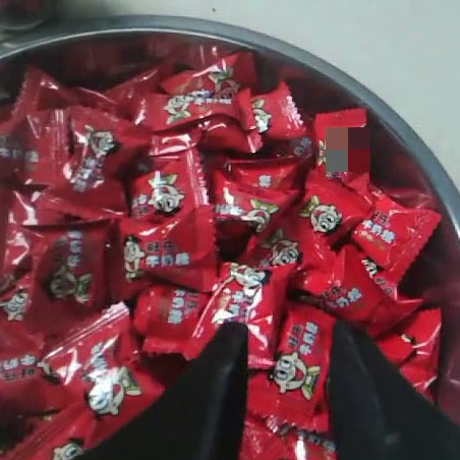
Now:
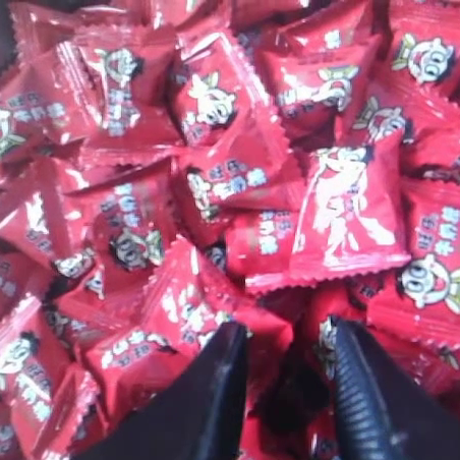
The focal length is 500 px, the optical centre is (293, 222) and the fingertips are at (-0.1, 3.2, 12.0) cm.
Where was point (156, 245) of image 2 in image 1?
[84, 286]
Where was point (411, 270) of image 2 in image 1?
[281, 362]
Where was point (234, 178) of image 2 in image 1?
[166, 255]
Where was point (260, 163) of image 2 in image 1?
[188, 249]
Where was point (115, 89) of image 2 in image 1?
[91, 157]
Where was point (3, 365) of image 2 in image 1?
out of view
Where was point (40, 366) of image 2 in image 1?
out of view
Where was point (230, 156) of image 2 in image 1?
[168, 237]
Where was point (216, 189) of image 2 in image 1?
[148, 259]
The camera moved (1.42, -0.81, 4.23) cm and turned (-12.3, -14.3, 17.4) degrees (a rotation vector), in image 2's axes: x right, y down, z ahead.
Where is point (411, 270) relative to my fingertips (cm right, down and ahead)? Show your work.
In image 1: (281, 362)
Lens distortion: small
Without the rotation = (281, 362) rotated by (12.3, 14.3, -17.4) degrees = (431, 233)
Parallax in y = 233 - 270 = -37 px
Pixels from centre = 233 - 222 = 11 px
Depth = (focal length · move down - pixels from centre · move ahead) / parallax = (500 · (-0.81) - 11 · 4.23) / (-37) = (-405 - 46.53) / (-37) = -451.53 / (-37) = 12.2 cm
Right of the camera = (x - centre x) · depth / focal length = (411 - 293) · 12.2 / 500 = 2.9 cm
Down from the camera = (y - centre y) · depth / focal length = (270 - 222) · 12.2 / 500 = 1.2 cm
From the fingertips = (right, down, depth) - fingertips = (2.9, 1.2, 12.2) - (-0.1, 3.2, 12.0) = (3.0, -2.0, 0.2) cm
Would the fingertips close on that exact spot? no
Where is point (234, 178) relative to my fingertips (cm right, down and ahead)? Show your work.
In image 1: (166, 255)
Lens distortion: small
Without the rotation = (166, 255) rotated by (12.3, 14.3, -17.4) degrees = (291, 166)
Parallax in x = 291 - 234 = 57 px
Pixels from centre = 291 - 293 = -2 px
Depth = (focal length · move right - pixels from centre · move ahead) / parallax = (500 · 1.42 - (-2) · 4.23) / 57 = (710 - (-8.46)) / 57 = 718.46 / 57 = 12.6 cm
Right of the camera = (x - centre x) · depth / focal length = (234 - 293) · 12.6 / 500 = -1.5 cm
Down from the camera = (y - centre y) · depth / focal length = (178 - 222) · 12.6 / 500 = -1.1 cm
From the fingertips = (right, down, depth) - fingertips = (-1.5, -1.1, 12.6) - (-0.1, 3.2, 12.0) = (-1.4, -4.3, 0.6) cm
Would the fingertips close on that exact spot? no
